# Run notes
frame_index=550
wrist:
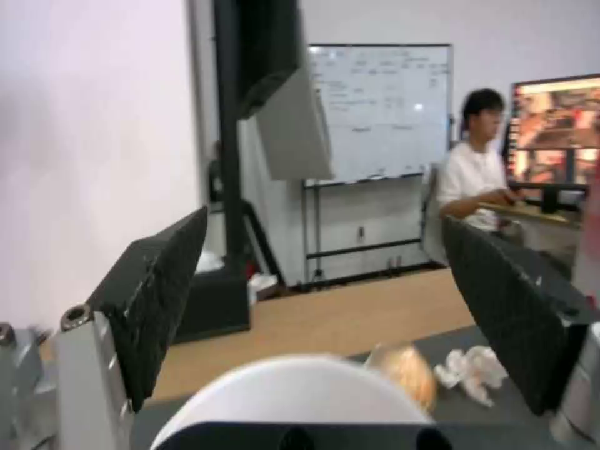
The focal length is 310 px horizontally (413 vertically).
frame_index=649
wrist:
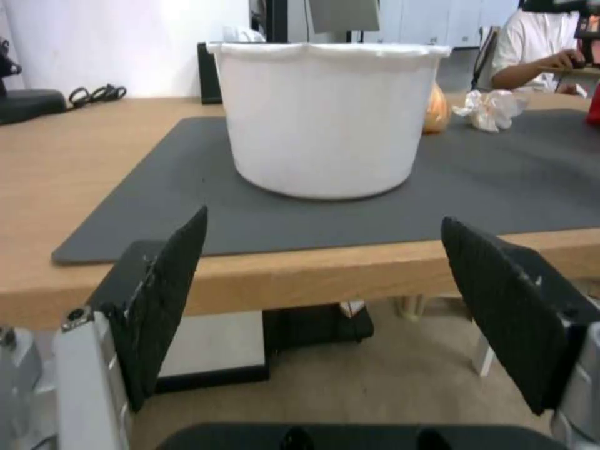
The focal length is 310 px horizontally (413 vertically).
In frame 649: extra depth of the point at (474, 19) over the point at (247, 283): 2.60 m.
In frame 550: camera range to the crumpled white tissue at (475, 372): 0.42 m.
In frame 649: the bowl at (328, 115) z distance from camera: 0.24 m.
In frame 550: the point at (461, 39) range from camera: 3.13 m.
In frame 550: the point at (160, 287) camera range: 0.09 m.
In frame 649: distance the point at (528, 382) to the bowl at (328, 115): 0.18 m.
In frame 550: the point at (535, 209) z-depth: 1.46 m.
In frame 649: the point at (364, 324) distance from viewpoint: 1.28 m.
